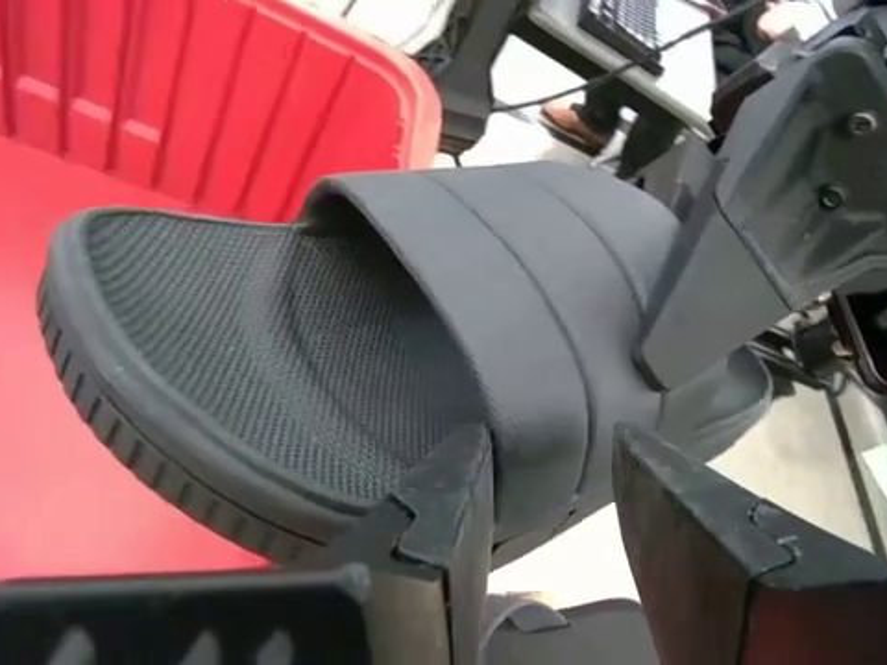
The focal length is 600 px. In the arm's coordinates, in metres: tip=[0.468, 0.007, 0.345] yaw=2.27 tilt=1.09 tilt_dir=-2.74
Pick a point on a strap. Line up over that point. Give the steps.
Strap: pixel (540, 471)
Going straight down, the gripper lands at: (547, 447)
Gap right in the image ~ 0.002 m
Gap up in the image ~ -0.003 m
Image right, in the arm's axes = (cos(yaw), sin(yaw)) = (cos(2.27), sin(2.27)) = (-0.644, 0.765)
Image up, in the arm's axes = (-sin(yaw), cos(yaw)) = (-0.765, -0.644)
Move = gap right * image right + gap up * image up = 0.002 * (-0.644, 0.765) + (-0.003) * (-0.765, -0.644) = (0.001, 0.003) m
Target = tip + move = (0.468, 0.007) + (0.001, 0.003) = (0.469, 0.010) m
Distance to move = sqrt(0.001**2 + 0.003**2) = 0.003 m
Lined up before the move (within 0.02 m)? 0.003 < 0.02, so yes
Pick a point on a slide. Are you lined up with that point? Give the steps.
Slide: pixel (291, 370)
Going straight down, the gripper lands at: (547, 447)
Gap right in the image ~ -0.044 m
Gap up in the image ~ 0.017 m
Image right, in the arm's axes = (cos(yaw), sin(yaw)) = (cos(2.27), sin(2.27)) = (-0.644, 0.765)
Image up, in the arm's axes = (-sin(yaw), cos(yaw)) = (-0.765, -0.644)
Move = gap right * image right + gap up * image up = -0.044 * (-0.644, 0.765) + 0.017 * (-0.765, -0.644) = (0.015, -0.045) m
Target = tip + move = (0.468, 0.007) + (0.015, -0.045) = (0.483, -0.038) m
Distance to move = sqrt(0.015**2 + (-0.045)**2) = 0.047 m
Lined up (within 0.02 m)? 0.047 >= 0.02, so no
